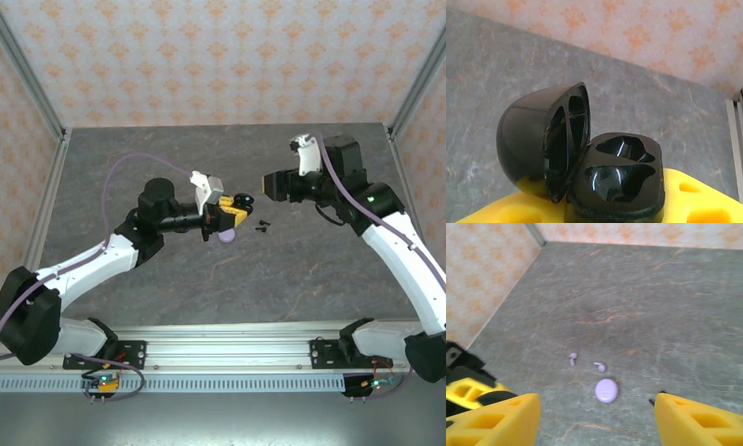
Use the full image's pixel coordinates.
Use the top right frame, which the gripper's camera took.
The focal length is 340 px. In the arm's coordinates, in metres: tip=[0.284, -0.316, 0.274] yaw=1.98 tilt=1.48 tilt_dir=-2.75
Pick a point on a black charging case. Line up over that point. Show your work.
Black charging case: at (614, 181)
Going straight down, the gripper lands at: (612, 193)
Error right in the picture: about -0.003 m
Error up in the picture: about -0.006 m (measured parallel to the ground, though from here the point appears above the landing spot)
Picture right, in the arm's axes = (cos(yaw), sin(yaw)) = (cos(1.98), sin(1.98)) = (-0.398, 0.917)
Picture up, in the arm's axes = (-sin(yaw), cos(yaw)) = (-0.917, -0.398)
Move = error right * picture right + error up * picture up = -0.003 * (-0.398, 0.917) + (-0.006) * (-0.917, -0.398) = (0.007, 0.000) m
Goal = tip + move = (0.284, -0.316) + (0.007, 0.000) = (0.291, -0.316) m
Length of the move = sqrt(0.007^2 + 0.000^2) = 0.007 m
Already lined up (within 0.02 m)? 0.007 < 0.02, so yes
